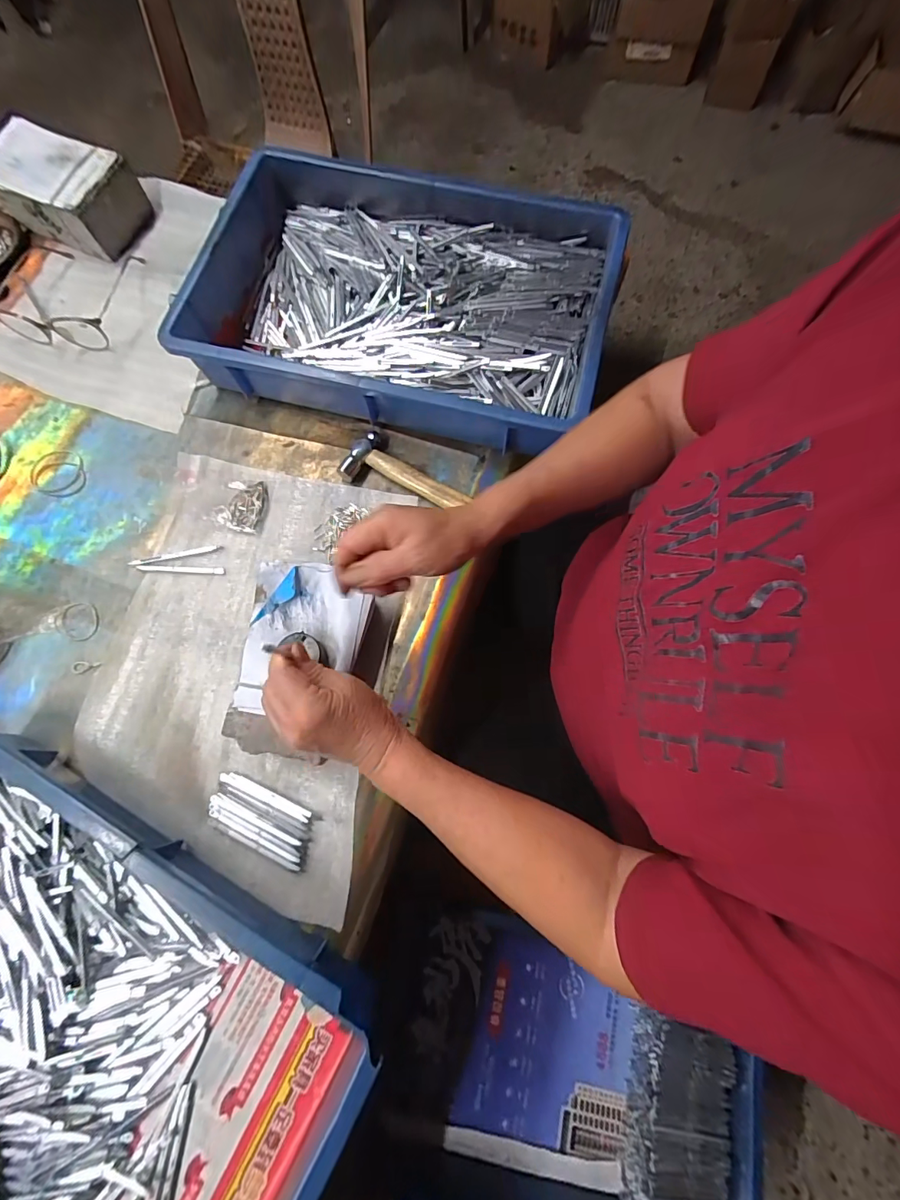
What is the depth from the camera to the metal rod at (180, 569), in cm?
46.7
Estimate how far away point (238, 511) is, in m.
0.471
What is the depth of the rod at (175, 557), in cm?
47.1
